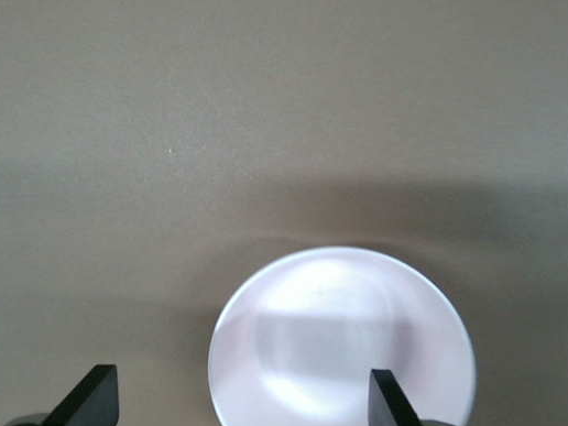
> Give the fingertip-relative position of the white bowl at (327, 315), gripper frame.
About 0.040 m to the right, 0.013 m up and 0.063 m forward.
